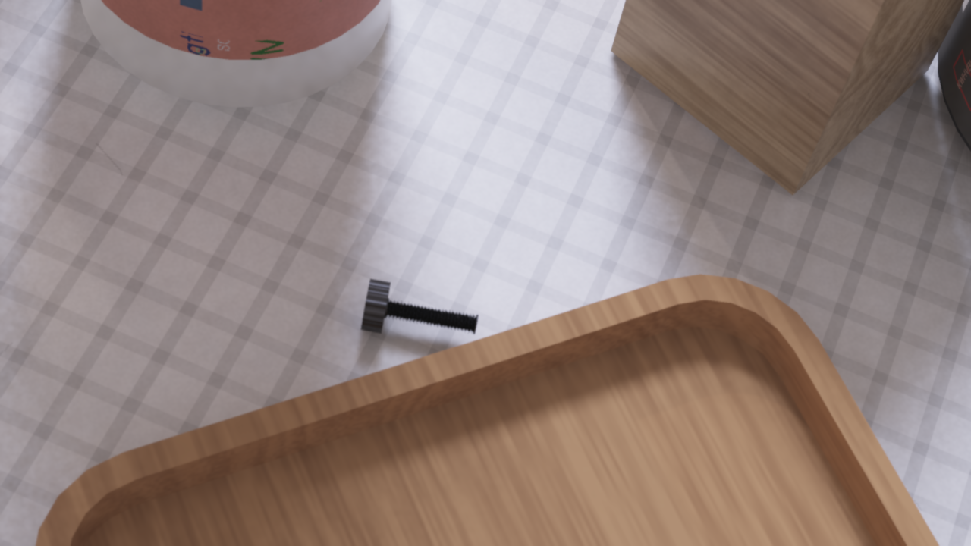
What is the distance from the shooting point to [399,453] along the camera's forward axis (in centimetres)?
33.7

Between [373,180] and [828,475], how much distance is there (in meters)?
0.103

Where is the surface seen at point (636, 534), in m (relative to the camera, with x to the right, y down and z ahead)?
(0.027, 0.046, 0.334)

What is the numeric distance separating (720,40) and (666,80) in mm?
22

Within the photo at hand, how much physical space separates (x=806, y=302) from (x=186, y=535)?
12.7 cm

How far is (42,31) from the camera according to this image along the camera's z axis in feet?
1.246

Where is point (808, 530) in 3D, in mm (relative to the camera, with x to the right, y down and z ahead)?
(57, 46, 339)

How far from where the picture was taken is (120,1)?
1.183 ft

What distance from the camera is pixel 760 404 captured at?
352mm

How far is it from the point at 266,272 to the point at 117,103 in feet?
0.158

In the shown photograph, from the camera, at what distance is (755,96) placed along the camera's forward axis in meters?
0.371

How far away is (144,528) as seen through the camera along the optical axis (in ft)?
1.059

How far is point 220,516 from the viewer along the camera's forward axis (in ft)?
1.069

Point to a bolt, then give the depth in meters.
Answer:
(387, 307), 0.348 meters

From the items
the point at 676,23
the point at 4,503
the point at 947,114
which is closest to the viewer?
the point at 4,503

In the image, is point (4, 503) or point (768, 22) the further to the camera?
point (768, 22)

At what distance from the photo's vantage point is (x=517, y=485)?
33.6cm

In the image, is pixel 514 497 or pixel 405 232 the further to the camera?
pixel 405 232
